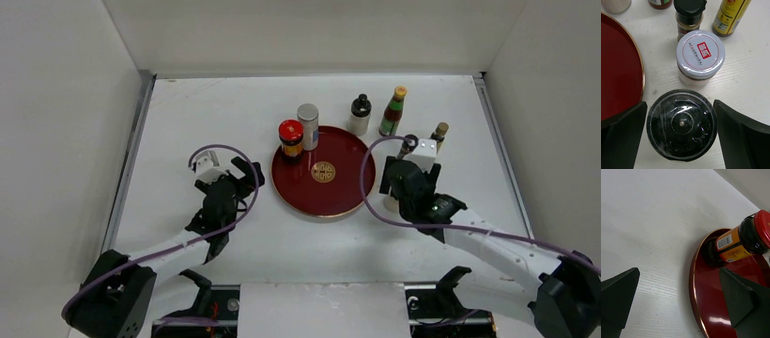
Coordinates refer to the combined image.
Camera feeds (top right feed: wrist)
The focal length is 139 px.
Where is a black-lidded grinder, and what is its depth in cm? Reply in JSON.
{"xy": [682, 124], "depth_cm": 11.7}
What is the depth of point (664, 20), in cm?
28.0
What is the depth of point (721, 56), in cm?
16.7
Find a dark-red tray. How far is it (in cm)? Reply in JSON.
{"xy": [602, 81], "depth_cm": 25.4}
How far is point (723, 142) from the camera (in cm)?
11.3
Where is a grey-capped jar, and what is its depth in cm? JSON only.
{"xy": [700, 54], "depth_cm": 16.7}
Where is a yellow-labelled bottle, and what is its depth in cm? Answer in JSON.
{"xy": [731, 16], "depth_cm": 21.4}
